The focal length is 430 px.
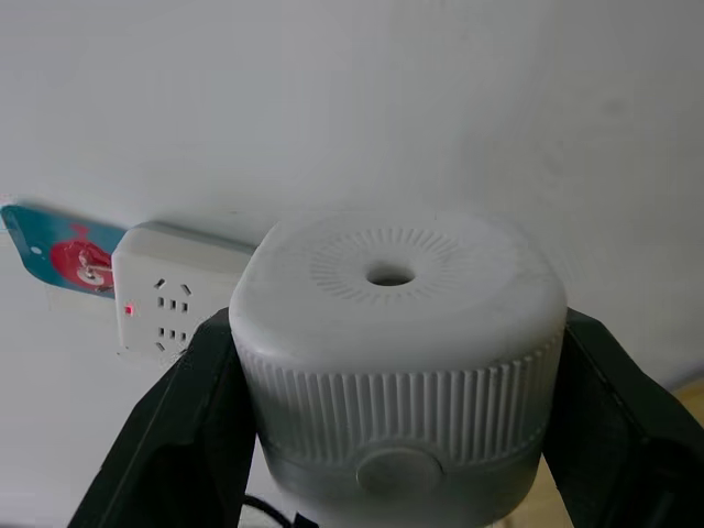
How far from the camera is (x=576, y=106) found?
0.550 ft

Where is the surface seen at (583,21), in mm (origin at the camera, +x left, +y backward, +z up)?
(-80, -148, 84)

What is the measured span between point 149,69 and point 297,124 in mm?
64

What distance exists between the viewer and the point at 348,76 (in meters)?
0.166

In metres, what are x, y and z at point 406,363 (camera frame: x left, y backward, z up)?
(-0.007, -0.060, -0.014)

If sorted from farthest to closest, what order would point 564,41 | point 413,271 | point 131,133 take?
point 131,133, point 564,41, point 413,271

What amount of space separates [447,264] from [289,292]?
0.092 ft

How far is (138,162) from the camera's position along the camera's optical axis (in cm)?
20.7

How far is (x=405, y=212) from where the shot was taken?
9.7 cm

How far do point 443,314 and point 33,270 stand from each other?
293 millimetres

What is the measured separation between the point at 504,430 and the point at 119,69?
0.636ft

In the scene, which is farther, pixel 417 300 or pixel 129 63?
pixel 129 63

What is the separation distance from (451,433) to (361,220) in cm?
4.7

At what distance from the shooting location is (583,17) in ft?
0.484

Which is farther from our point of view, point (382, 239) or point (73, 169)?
point (73, 169)

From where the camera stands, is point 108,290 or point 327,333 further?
point 108,290

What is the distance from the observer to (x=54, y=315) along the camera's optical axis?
0.997ft

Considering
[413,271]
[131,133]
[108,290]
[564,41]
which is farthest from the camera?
[108,290]

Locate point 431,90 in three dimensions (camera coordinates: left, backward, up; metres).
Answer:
(-0.030, -0.168, 0.067)

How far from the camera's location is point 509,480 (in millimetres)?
72

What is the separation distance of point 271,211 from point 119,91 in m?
0.084

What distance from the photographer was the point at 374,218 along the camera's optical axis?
9.4 cm

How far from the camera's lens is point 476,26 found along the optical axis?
153 mm
